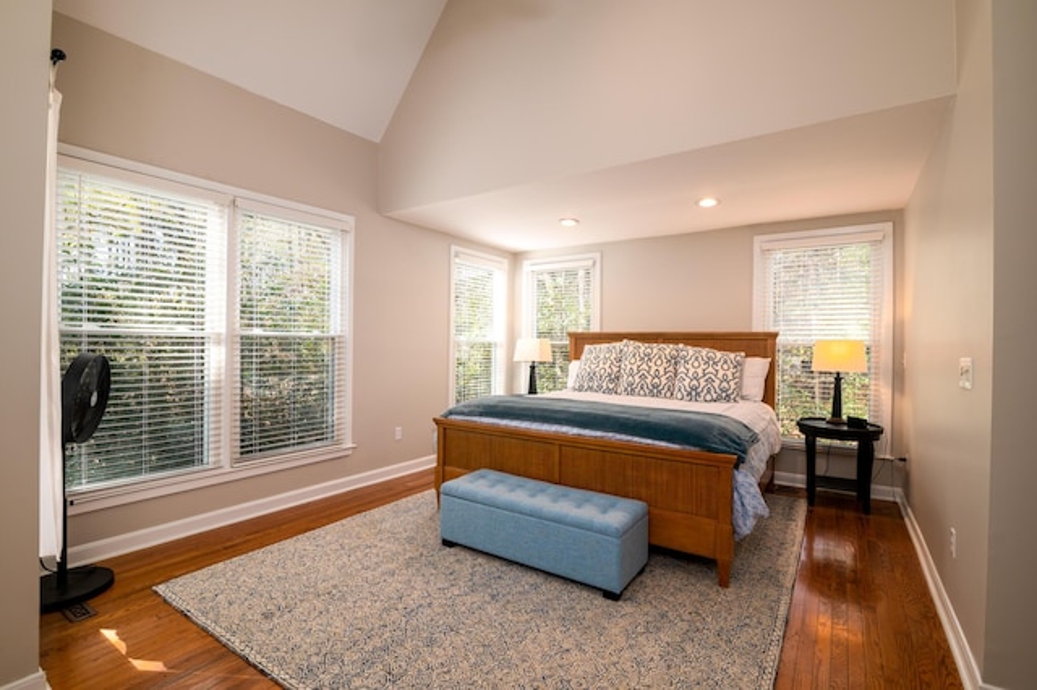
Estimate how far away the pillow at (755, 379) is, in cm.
401.6
